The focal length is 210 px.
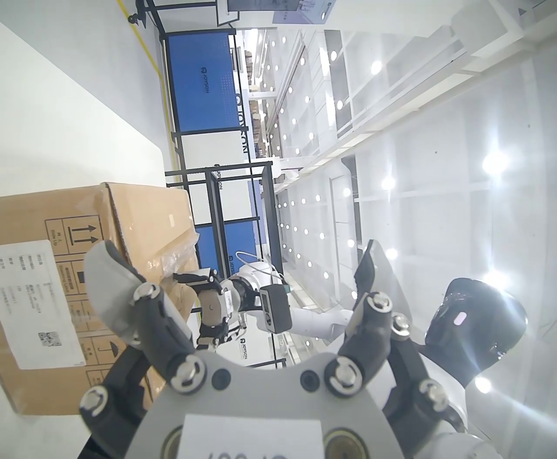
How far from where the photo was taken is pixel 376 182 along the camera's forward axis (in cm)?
452.4

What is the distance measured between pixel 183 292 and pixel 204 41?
3870 mm

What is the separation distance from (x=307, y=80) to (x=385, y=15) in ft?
7.844

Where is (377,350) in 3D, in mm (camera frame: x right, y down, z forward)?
(35, 37, 64)

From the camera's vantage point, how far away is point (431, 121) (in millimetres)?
3537

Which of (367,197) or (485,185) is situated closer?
(485,185)

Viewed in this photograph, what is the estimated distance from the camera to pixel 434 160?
355.7 centimetres

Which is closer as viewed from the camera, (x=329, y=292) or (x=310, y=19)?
(x=310, y=19)

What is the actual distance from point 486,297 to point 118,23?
9.753 feet

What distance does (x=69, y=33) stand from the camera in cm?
107.8

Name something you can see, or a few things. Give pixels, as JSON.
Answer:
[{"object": "white paper label", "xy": [35, 300]}]

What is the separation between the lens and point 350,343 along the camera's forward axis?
69mm

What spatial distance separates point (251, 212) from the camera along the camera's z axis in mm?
3188

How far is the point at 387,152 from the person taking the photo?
4249mm

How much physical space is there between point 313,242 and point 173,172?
571.4 centimetres

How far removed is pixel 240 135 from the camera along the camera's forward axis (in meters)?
3.071

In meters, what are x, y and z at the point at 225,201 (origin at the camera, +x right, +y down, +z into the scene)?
(-0.607, -0.468, 3.119)
